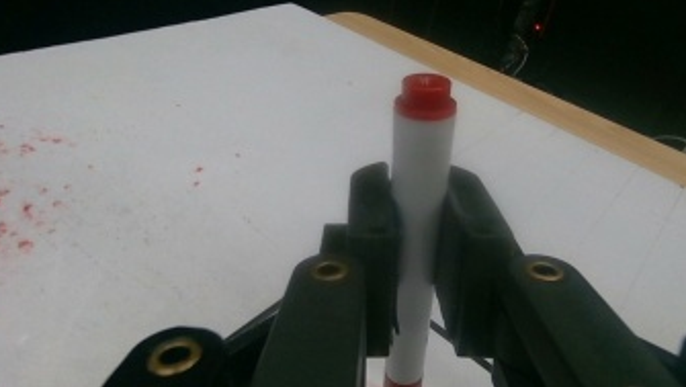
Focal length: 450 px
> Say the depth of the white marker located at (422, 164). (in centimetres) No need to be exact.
approx. 8 cm
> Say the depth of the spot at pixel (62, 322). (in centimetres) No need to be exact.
approx. 17 cm
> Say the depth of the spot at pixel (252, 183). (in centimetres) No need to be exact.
approx. 24 cm
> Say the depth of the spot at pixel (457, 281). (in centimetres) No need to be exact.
approx. 8 cm
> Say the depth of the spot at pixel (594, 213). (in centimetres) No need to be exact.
approx. 25 cm
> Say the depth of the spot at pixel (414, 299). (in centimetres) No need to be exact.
approx. 9 cm
